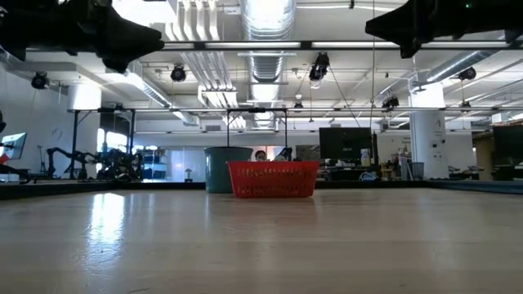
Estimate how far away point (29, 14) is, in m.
0.382
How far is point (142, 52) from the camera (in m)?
0.454
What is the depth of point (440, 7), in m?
0.339
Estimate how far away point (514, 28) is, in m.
0.387
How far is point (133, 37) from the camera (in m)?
0.410
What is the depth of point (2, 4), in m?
0.386
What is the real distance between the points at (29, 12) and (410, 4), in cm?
56.0
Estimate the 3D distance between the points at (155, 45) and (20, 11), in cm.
18.2
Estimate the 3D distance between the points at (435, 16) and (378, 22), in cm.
8.9
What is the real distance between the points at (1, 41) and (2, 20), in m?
0.040
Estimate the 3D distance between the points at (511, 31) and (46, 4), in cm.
70.0
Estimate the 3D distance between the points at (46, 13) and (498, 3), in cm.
64.8
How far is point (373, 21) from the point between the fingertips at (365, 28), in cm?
1.7
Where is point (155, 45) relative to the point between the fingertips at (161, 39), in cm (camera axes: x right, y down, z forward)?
-1.4, 0.6, 1.0
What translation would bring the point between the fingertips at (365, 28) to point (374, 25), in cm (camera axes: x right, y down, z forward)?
0.8, 0.3, -1.6
